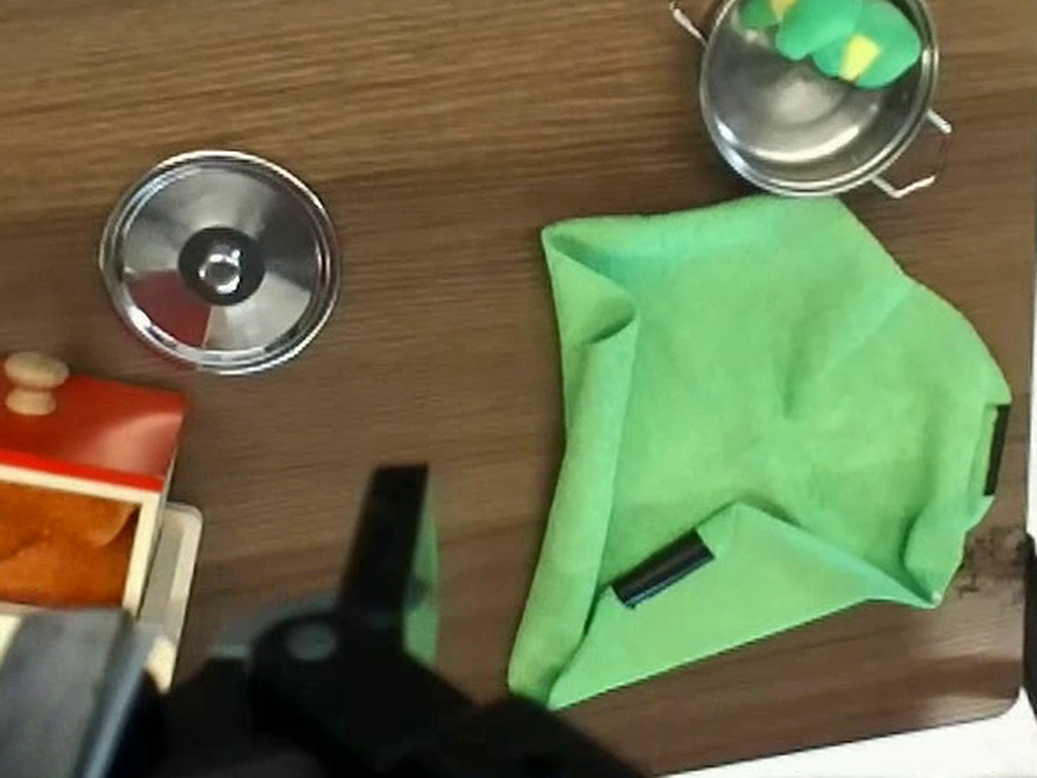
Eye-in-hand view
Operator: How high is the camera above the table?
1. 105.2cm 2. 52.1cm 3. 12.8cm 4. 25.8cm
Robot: 2
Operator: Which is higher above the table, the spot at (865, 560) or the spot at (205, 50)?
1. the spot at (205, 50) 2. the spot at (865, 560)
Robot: 2
